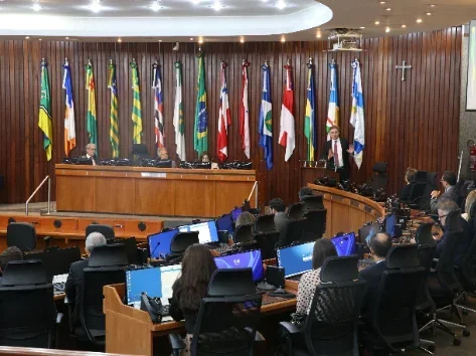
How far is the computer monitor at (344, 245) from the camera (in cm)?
864.1
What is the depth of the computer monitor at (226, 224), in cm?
1125.0
